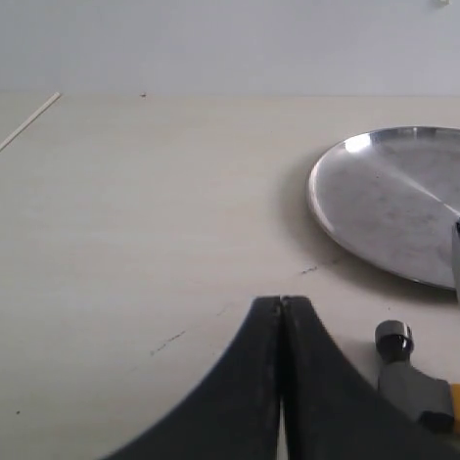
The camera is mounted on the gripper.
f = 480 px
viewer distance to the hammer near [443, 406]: 25.6 centimeters
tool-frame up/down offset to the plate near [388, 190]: 8.2 centimeters down
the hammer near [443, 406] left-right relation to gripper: Right
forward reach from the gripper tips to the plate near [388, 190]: 34.6 centimeters
